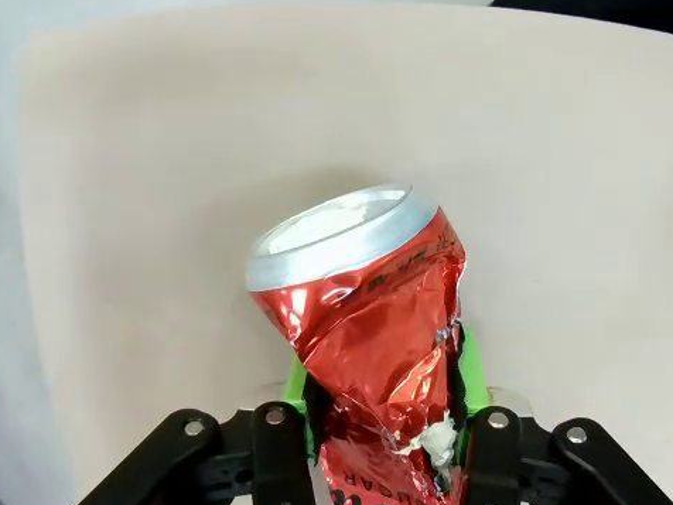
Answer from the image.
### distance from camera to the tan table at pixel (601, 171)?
16.1 cm

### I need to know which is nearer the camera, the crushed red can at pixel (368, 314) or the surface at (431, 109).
The crushed red can at pixel (368, 314)

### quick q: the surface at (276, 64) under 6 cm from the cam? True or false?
False

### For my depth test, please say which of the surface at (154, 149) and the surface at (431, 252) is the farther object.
The surface at (154, 149)

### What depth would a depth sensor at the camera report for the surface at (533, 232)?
16.4 cm

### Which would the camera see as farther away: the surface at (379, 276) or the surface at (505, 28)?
The surface at (505, 28)

